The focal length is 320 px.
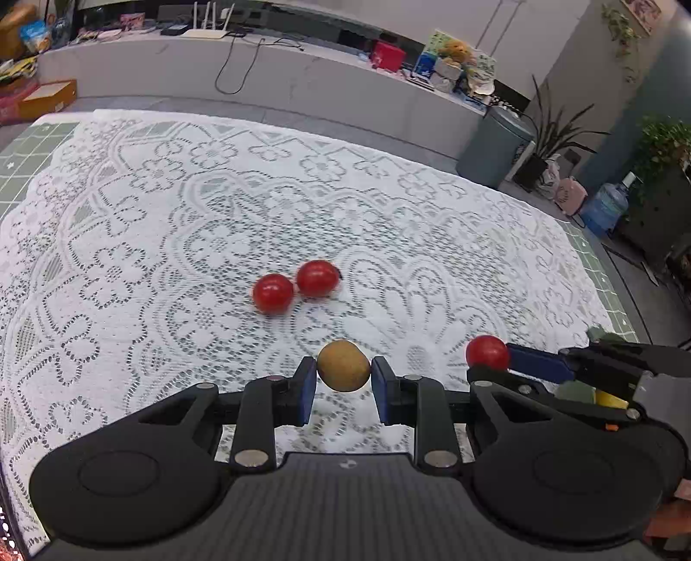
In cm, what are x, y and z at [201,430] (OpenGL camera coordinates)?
(-3.8, -3.7, -7.3)

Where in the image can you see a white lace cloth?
(173, 225)

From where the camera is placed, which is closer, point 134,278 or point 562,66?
point 134,278

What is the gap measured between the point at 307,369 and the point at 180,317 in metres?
0.144

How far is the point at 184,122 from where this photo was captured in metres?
0.369

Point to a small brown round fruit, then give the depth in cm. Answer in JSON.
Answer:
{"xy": [344, 365], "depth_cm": 14.6}

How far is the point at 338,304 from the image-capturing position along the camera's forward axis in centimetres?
27.6

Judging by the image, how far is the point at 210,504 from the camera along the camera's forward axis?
4.5 cm

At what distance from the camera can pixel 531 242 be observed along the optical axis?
47.1 centimetres

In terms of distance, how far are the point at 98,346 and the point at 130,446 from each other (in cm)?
18.3

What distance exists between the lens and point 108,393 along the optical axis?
6.60 inches

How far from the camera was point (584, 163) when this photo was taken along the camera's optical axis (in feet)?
5.891

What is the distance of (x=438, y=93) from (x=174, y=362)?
5.196 ft

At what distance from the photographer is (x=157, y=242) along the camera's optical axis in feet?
0.821

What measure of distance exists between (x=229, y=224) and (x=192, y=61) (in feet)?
4.343

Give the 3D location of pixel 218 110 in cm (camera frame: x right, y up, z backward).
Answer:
(-56.2, 77.7, -117.3)

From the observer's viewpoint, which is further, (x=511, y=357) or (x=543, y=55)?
(x=543, y=55)

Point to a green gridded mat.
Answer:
(26, 147)

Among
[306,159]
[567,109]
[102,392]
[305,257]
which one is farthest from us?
[567,109]

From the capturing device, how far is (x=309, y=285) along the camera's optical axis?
256mm
